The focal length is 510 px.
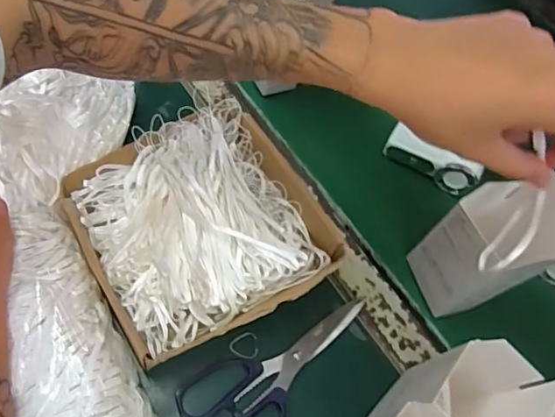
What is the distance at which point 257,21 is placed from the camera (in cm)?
30.2

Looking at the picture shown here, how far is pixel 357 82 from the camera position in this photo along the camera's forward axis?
308mm

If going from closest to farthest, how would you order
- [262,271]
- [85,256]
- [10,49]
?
[10,49]
[85,256]
[262,271]

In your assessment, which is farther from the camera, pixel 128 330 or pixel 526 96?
pixel 128 330

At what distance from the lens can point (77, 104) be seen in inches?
18.83

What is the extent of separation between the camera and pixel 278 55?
0.303 meters

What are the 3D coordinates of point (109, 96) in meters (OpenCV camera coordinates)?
(-0.170, -0.113, 0.500)

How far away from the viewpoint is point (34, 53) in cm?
30.3

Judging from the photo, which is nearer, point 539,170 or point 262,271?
point 539,170

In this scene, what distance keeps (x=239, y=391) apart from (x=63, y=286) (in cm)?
16.6

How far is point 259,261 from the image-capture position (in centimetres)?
44.6

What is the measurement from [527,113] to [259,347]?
0.261 m

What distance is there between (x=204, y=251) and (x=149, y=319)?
0.075 m

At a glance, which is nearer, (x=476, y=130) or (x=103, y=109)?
(x=476, y=130)

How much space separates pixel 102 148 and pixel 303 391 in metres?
0.292

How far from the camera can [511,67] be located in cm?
29.7

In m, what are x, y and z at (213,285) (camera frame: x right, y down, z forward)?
(-0.055, 0.064, 0.422)

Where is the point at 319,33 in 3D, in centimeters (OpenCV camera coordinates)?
(2.2, -9.9, 30.2)

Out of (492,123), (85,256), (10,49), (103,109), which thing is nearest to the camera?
(10,49)

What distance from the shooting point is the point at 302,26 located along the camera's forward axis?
302mm

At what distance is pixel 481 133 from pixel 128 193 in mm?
295

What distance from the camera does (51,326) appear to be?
359 millimetres

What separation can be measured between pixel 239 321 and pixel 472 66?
0.786 feet
